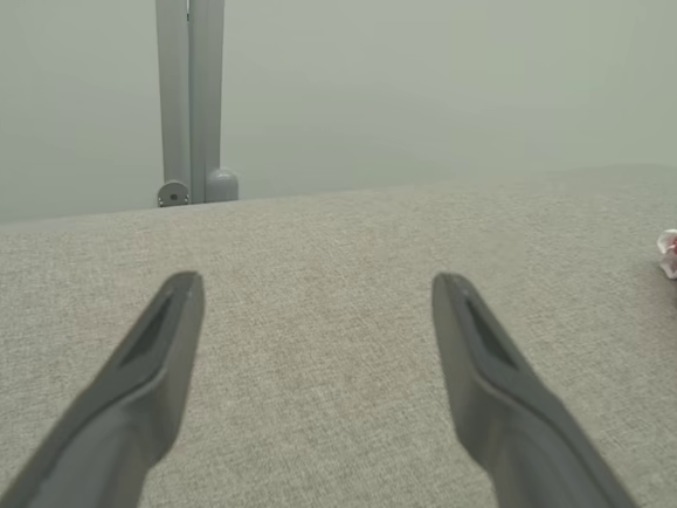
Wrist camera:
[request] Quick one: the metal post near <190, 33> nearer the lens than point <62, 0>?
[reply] no
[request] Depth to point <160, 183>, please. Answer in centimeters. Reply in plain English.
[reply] The depth of point <160, 183> is 61.3 cm.
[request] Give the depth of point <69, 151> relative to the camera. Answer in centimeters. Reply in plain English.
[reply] Relative to the camera, point <69, 151> sits at a depth of 55.1 cm.
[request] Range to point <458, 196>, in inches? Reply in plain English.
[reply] The camera is separated from point <458, 196> by 15.9 in.
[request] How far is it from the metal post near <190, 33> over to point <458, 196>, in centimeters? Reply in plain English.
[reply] The direct distance between the metal post near <190, 33> and point <458, 196> works out to 33.4 cm.
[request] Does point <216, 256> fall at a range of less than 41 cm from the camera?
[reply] yes
